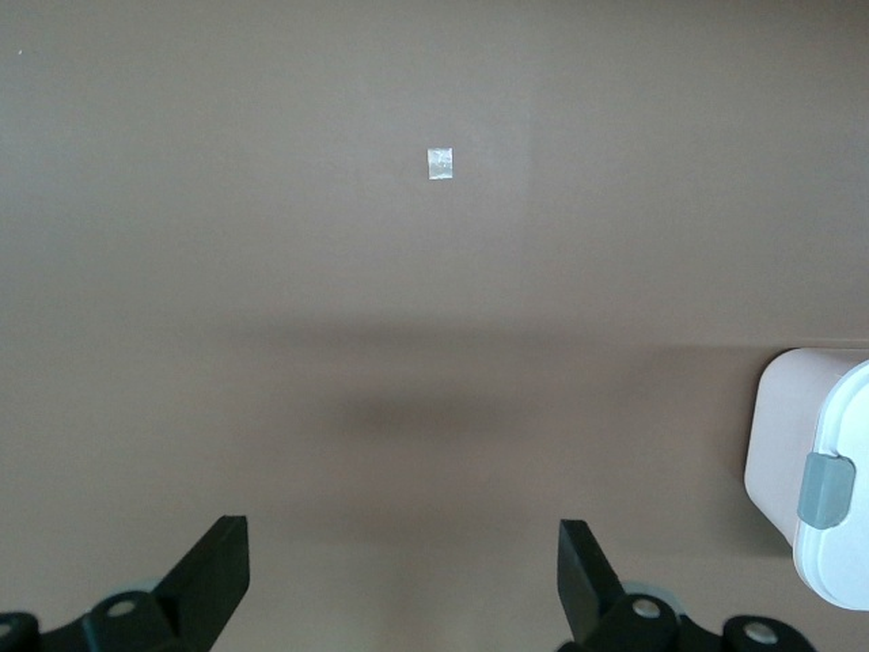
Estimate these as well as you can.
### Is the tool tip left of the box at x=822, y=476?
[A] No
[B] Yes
[B] Yes

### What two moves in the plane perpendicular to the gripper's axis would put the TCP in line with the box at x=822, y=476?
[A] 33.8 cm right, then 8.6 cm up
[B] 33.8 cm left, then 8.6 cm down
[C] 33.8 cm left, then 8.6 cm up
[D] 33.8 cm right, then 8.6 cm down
[D] 33.8 cm right, then 8.6 cm down

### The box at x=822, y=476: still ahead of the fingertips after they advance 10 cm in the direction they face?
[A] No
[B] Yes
[B] Yes

